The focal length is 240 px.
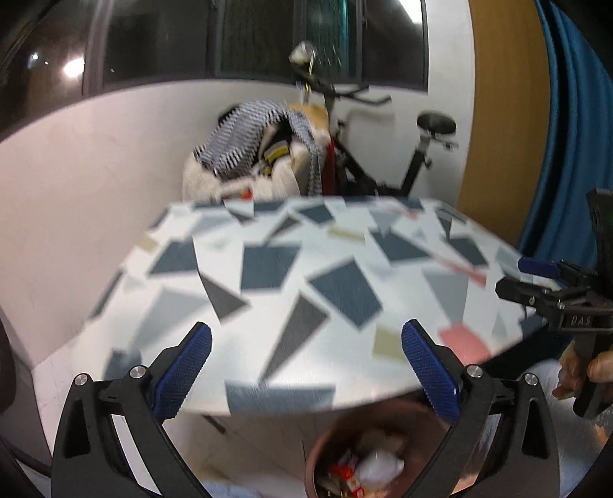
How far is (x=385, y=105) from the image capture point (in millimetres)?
1191

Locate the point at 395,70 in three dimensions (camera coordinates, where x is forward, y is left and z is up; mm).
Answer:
(1101, -589, 1199)

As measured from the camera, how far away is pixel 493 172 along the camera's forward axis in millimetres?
584

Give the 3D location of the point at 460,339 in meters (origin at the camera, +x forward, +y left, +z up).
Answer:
(0.263, -0.220, -0.121)

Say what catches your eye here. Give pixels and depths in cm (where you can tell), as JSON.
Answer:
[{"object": "round copper-brown bin", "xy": [326, 451]}, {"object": "black-and-white striped garment", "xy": [249, 134], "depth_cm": 86.2}, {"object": "crumpled white plastic wad", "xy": [379, 469]}, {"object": "black exercise bike", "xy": [415, 170], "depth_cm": 103.9}]

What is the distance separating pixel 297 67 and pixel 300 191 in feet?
4.408

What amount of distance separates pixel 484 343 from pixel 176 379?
14.60 inches

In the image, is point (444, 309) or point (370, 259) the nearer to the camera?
point (444, 309)

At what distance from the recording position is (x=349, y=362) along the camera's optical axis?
0.251 meters

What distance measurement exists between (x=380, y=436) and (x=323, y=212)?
57.0cm

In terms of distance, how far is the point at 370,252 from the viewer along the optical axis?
0.452 m

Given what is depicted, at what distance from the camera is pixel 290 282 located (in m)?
0.375

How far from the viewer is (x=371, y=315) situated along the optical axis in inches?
12.38

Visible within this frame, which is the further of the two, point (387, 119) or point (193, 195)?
point (387, 119)

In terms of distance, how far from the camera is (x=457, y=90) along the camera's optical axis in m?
0.876

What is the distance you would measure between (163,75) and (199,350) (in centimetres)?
140.9

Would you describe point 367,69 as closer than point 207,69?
No

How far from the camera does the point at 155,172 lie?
90.2cm
